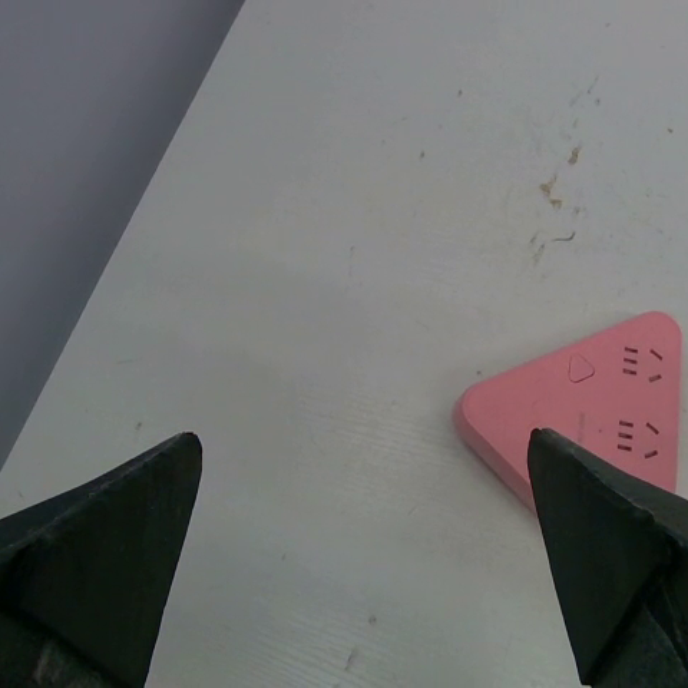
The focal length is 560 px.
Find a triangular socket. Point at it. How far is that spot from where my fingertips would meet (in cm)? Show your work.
Where the fingertips would meet: at (365, 441), depth ≈ 14.8 cm
Triangular socket: at (589, 409), depth ≈ 29.1 cm
Ahead = object depth - fingertip depth = 29.1 - 14.8 = 14.3 cm
Right of the fingertips ≈ 10.9 cm
Down from the fingertips ≈ 0.7 cm
Straight-line distance = √(ahead² + right² + down²) = √(14.3² + 10.9² + 0.7²) = 18.0 cm
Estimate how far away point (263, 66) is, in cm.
46.3
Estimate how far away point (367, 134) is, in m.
0.423
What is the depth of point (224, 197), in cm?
42.1
